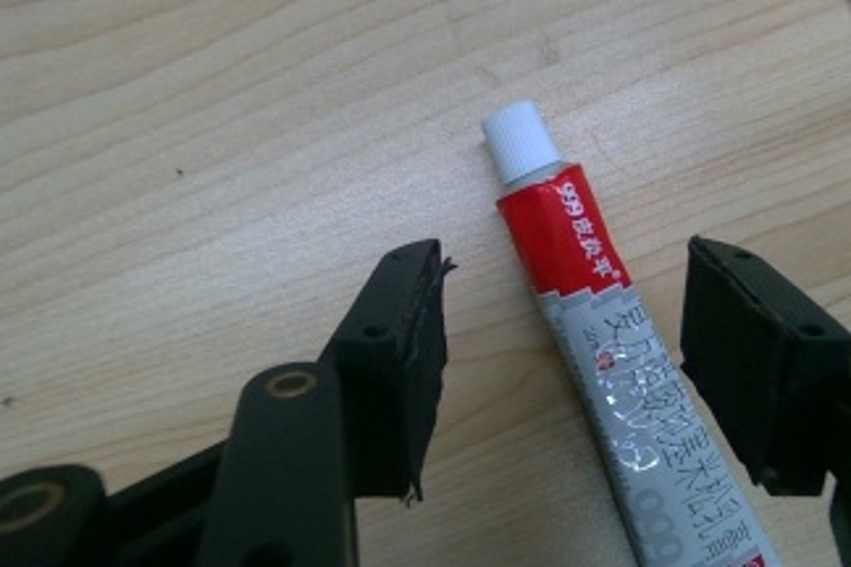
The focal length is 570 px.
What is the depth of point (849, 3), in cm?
14.8
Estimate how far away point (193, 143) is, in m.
0.141
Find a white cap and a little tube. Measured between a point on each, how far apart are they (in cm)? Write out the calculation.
White cap: at (521, 143), depth ≈ 12.9 cm
Little tube: at (592, 342), depth ≈ 12.6 cm
Difference in the image plane ≈ 4.7 cm
Depth difference = 12.9 - 12.6 = 0.3 cm
Total distance = √(difference in the image plane² + depth difference²) = √(4.7² + 0.3²) = 4.7 cm
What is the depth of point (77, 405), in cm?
13.7
